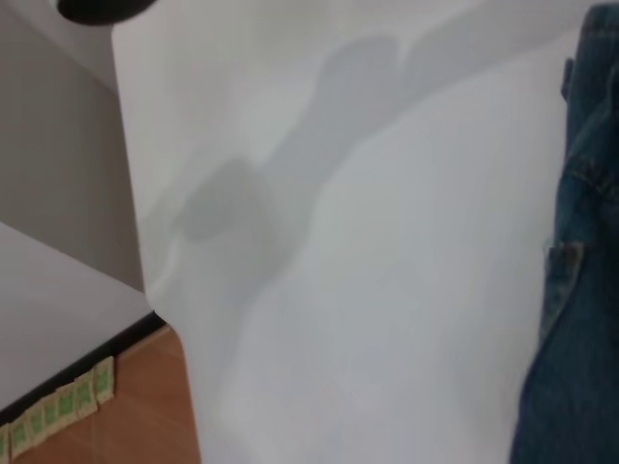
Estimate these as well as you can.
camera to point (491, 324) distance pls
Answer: 287 millimeters
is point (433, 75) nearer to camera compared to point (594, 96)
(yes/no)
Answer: No
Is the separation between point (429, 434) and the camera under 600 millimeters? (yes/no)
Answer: Yes
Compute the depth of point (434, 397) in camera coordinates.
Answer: 285 millimeters
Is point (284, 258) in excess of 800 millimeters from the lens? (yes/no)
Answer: No
